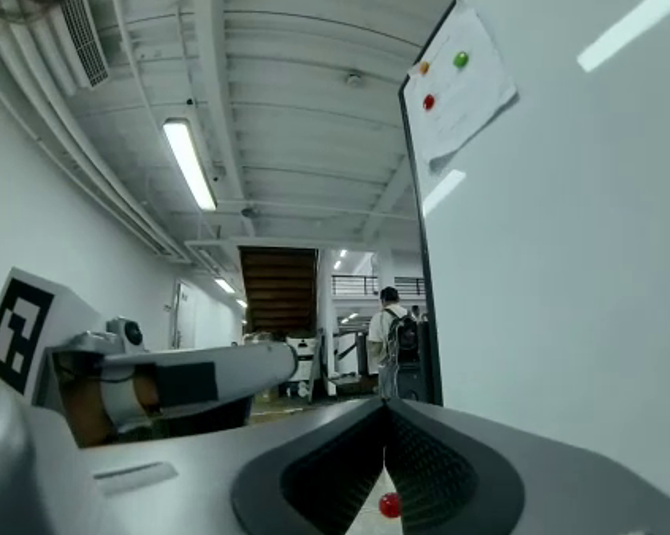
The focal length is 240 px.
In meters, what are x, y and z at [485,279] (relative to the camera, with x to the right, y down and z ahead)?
(0.149, 0.010, 0.208)

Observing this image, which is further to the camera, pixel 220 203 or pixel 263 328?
pixel 263 328

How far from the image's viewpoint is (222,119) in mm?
1328

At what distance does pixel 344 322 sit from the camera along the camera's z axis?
3.077 metres

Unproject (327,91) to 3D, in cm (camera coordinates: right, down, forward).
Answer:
(-9.2, -107.4, 132.9)

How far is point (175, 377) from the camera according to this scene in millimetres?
103

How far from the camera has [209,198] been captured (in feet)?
6.103

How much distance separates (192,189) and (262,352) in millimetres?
2003

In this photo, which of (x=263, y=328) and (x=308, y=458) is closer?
(x=308, y=458)

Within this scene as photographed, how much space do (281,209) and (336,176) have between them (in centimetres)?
75.4

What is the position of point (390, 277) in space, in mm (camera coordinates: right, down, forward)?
(652, 118, 2785)

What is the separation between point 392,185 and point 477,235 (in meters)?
2.056

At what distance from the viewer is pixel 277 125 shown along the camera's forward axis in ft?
5.215

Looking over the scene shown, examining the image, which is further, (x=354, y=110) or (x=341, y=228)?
(x=341, y=228)

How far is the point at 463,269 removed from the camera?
24.5 cm

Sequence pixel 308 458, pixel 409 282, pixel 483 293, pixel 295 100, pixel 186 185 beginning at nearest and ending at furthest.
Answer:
1. pixel 308 458
2. pixel 483 293
3. pixel 295 100
4. pixel 186 185
5. pixel 409 282

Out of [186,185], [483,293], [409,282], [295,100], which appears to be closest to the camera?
[483,293]

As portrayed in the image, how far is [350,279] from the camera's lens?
3.080 m

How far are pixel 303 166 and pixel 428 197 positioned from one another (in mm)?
1863

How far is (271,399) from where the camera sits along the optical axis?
2619 mm

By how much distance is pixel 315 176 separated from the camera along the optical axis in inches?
83.29

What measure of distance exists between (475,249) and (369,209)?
2.459 meters

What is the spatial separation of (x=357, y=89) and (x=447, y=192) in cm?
142.0
